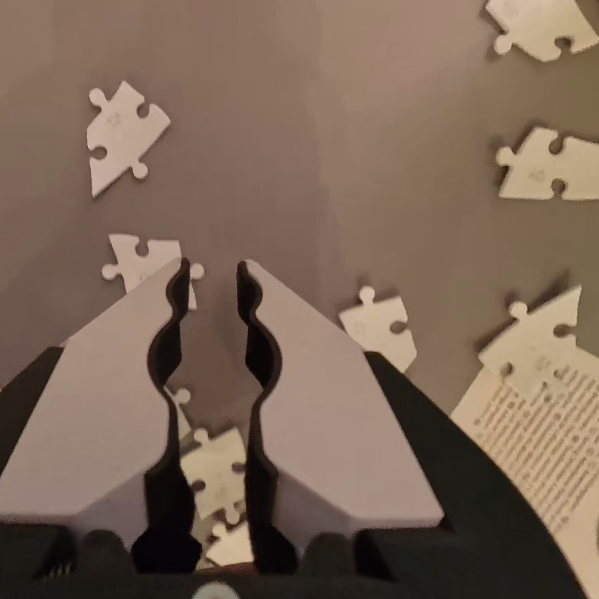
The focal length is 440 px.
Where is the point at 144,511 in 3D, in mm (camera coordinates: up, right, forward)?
(-34, -25, 66)

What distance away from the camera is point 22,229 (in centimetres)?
16.0

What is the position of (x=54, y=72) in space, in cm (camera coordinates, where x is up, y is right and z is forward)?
(8.8, -9.6, 15.7)

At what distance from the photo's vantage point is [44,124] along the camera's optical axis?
0.518ft

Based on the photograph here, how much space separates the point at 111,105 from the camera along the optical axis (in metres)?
0.16

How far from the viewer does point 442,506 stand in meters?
0.07

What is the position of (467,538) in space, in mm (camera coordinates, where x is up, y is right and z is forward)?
(-33, 22, 66)

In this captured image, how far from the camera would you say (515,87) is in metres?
0.17

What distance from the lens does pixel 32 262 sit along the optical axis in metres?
0.16

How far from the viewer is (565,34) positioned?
0.17 metres

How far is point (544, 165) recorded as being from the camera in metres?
0.17

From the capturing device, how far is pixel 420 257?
17.7 centimetres
